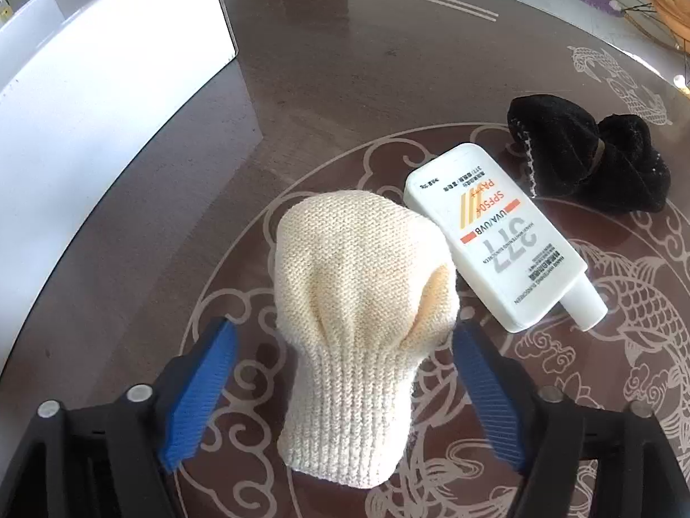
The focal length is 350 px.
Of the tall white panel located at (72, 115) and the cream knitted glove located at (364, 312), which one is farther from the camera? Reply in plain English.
Given the cream knitted glove located at (364, 312) and the tall white panel located at (72, 115), the farther one from the lens is the tall white panel.
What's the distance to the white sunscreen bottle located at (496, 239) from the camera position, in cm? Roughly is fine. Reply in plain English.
The white sunscreen bottle located at (496, 239) has a depth from the camera of 14 cm.
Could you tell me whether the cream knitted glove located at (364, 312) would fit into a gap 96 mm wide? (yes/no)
yes
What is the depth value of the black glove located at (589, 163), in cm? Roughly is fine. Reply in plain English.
Seen from the camera, the black glove located at (589, 163) lies at a depth of 14 cm.
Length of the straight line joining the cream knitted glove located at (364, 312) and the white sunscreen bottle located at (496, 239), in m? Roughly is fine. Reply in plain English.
The distance of the cream knitted glove located at (364, 312) from the white sunscreen bottle located at (496, 239) is about 0.07 m.
